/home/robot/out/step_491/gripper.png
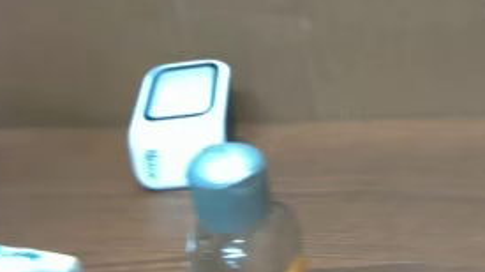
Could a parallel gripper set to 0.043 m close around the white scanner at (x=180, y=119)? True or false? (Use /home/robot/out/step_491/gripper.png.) False
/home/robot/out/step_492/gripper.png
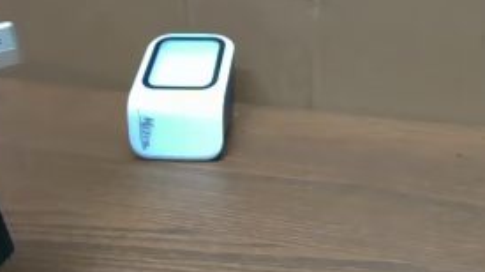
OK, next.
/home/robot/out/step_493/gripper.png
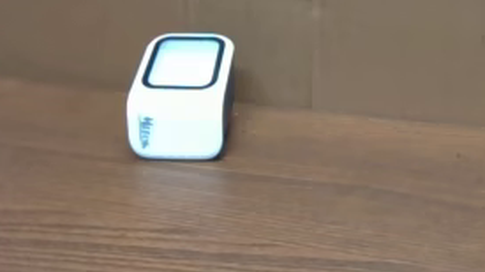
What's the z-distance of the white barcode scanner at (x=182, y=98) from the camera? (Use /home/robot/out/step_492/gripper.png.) 0.523 m
